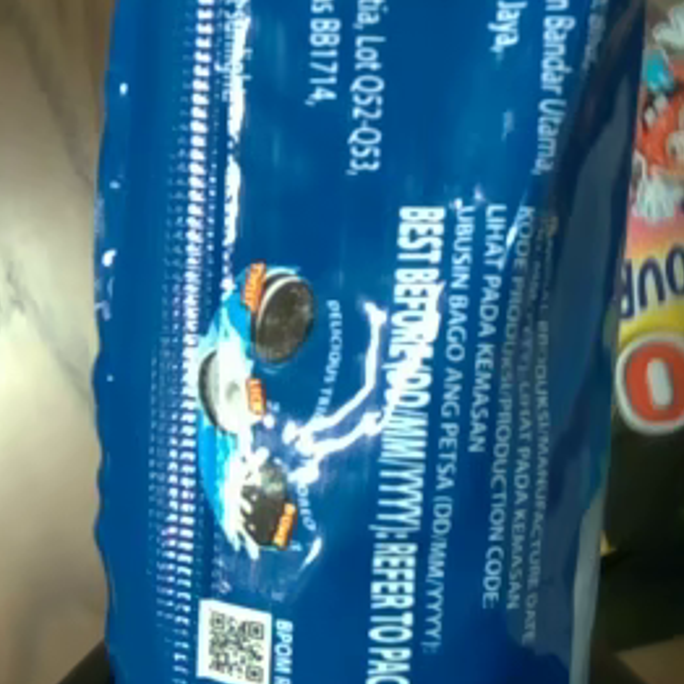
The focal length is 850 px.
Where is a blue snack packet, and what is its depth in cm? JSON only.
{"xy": [372, 71], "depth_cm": 5.4}
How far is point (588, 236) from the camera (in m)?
0.061
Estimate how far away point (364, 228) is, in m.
0.055
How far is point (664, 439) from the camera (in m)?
0.203
